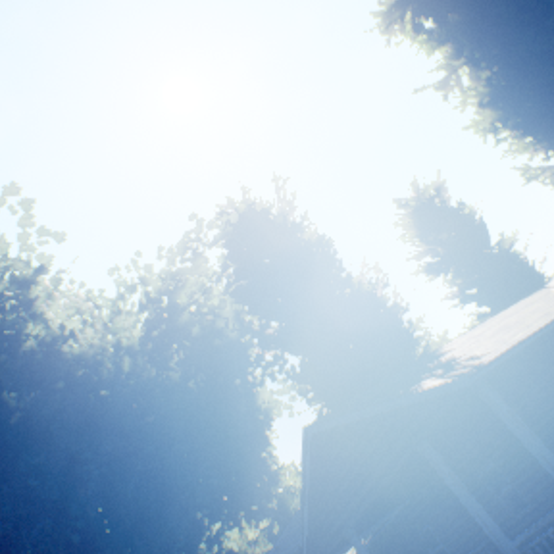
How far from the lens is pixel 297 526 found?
42754mm

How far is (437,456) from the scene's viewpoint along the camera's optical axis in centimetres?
1274

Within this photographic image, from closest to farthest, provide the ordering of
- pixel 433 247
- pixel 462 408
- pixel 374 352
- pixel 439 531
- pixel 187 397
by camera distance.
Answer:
pixel 462 408 < pixel 439 531 < pixel 374 352 < pixel 187 397 < pixel 433 247

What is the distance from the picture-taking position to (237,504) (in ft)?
103

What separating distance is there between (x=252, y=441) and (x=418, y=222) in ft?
46.4

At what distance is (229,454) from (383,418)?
18.1 m

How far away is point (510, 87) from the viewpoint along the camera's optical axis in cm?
2392

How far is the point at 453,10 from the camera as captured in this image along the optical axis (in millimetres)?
25702

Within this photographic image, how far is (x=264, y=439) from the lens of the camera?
29173 millimetres

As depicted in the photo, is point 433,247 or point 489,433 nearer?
point 489,433

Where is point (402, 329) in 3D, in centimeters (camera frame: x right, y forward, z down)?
(551, 2625, 218)

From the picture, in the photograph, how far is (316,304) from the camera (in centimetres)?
2617

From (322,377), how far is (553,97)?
14704 mm

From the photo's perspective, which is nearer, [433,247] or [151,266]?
[151,266]

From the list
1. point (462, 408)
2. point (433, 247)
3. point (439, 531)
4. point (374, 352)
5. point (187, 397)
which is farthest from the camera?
point (433, 247)

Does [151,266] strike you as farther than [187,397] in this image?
No

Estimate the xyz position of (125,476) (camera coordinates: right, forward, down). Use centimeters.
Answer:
(-706, 3091, 940)

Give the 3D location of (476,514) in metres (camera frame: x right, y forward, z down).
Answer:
(3.97, 12.17, 4.62)

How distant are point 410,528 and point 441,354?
401 inches

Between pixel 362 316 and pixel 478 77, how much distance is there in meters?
12.7

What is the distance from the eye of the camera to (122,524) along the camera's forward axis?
29.0 m

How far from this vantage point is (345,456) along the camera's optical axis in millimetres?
15451

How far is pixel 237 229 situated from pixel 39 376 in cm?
1039
